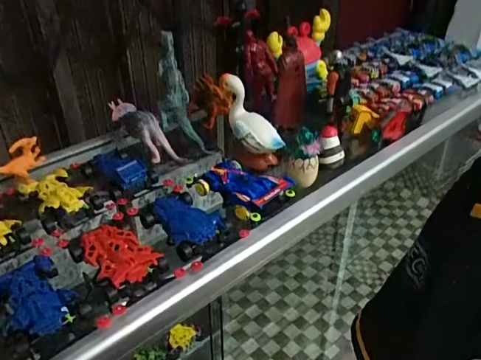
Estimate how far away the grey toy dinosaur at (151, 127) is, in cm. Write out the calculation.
Edge pixels: (118, 98), (180, 163)
True size ~ 15.2 cm
Size in pixels = sqrt((180 - 118)**2 + (163 - 98)**2) = 90 px
Focal length ~ 430 px
Distance = focal length * true size / size in pixels = 430 * 15.2 / 90 = 72.6 cm
